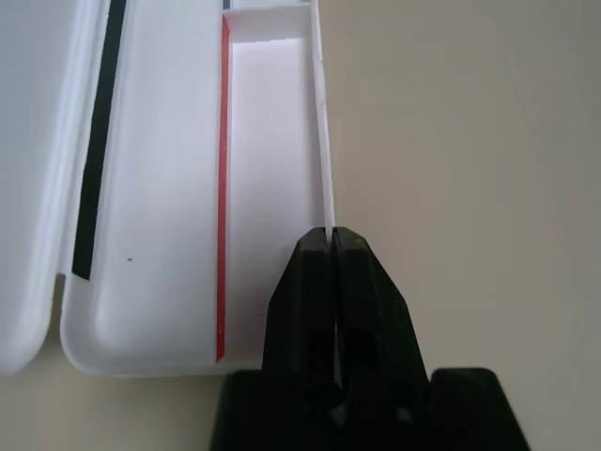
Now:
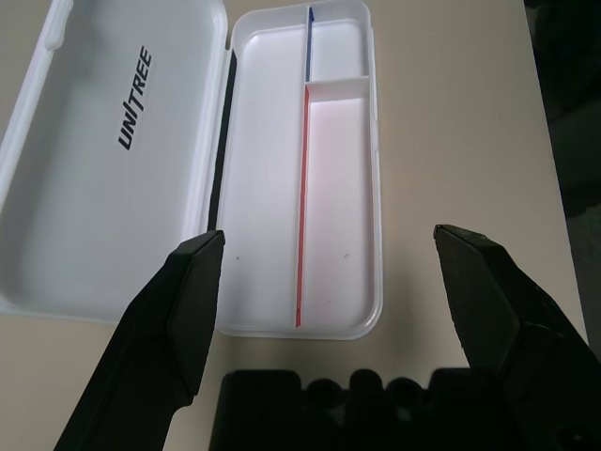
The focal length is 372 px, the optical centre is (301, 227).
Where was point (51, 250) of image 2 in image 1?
out of view
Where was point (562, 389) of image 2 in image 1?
on the gripper
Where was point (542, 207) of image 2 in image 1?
out of view
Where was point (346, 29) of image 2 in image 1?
out of view
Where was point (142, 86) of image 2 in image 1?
out of view
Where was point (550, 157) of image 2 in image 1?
out of view
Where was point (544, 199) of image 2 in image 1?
out of view
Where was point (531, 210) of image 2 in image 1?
out of view
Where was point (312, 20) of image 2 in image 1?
out of view
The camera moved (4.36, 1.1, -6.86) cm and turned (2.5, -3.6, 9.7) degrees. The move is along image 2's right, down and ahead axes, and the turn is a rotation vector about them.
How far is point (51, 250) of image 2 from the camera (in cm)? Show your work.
Match in image 1: out of view, so can't triangulate
Estimated depth ≈ 12.5 cm
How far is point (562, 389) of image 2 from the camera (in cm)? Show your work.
Match in image 1: it moves with the camera, so can't triangulate
Estimated depth ≈ 6.7 cm
